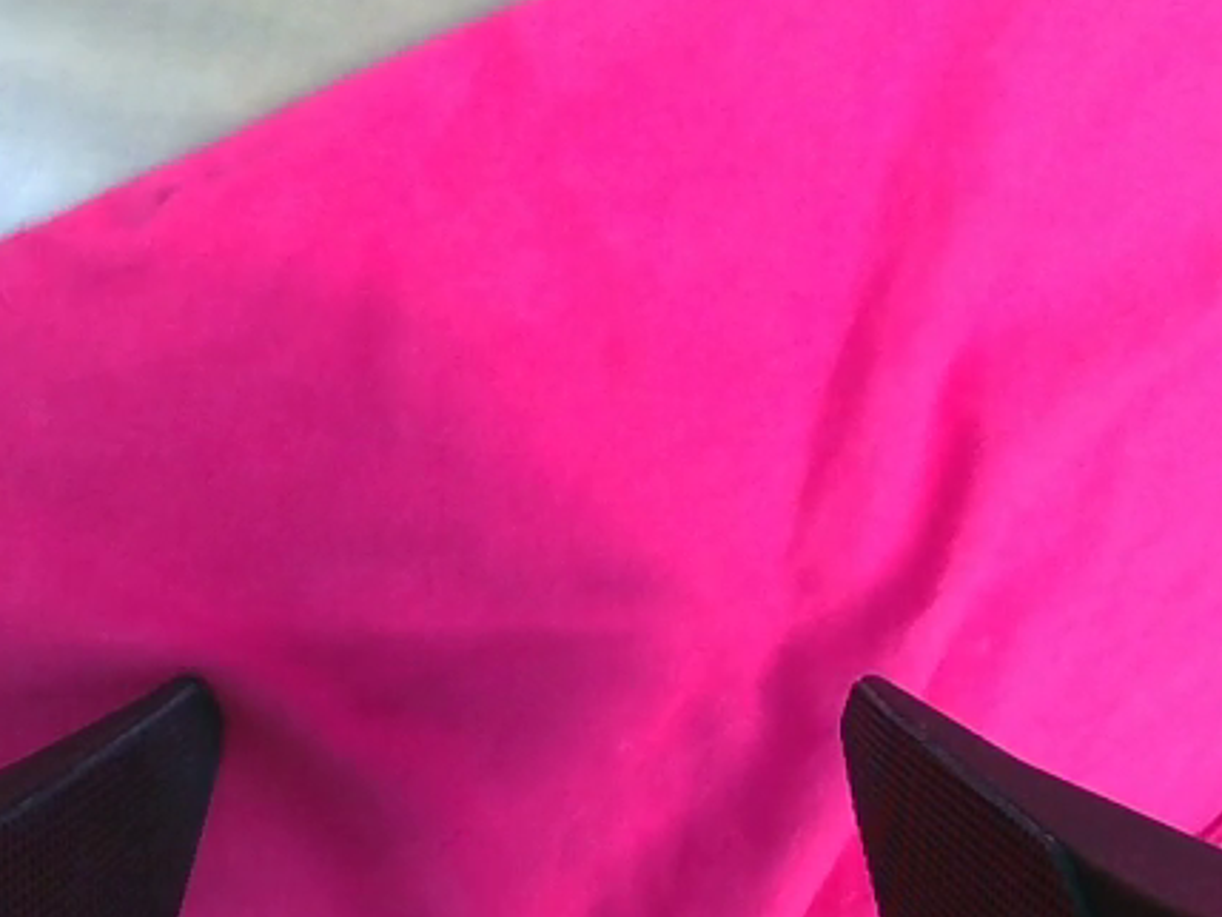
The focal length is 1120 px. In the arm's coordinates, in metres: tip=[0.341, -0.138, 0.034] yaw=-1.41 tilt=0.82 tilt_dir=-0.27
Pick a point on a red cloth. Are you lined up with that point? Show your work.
Red cloth: at (932, 280)
Spot straight below the gripper: (481, 679)
Error right in the image ≈ 0.080 m
Error up in the image ≈ 0.060 m
Image right, in the arm's axes = (cos(yaw), sin(yaw)) = (cos(-1.41), sin(-1.41)) = (0.160, -0.987)
Image up, in the arm's axes = (-sin(yaw), cos(yaw)) = (0.987, 0.160)
Move = error right × image right + error up × image up = 0.080 × (0.160, -0.987) + 0.060 × (0.987, 0.160) = (0.072, -0.069) m
Goal = tip + move = (0.341, -0.138) + (0.072, -0.069) = (0.413, -0.207) m
Distance to move = √(0.072² + (-0.069)²) = 0.100 m
Lined up (within 0.02 m)? 0.100 ≥ 0.02, so no
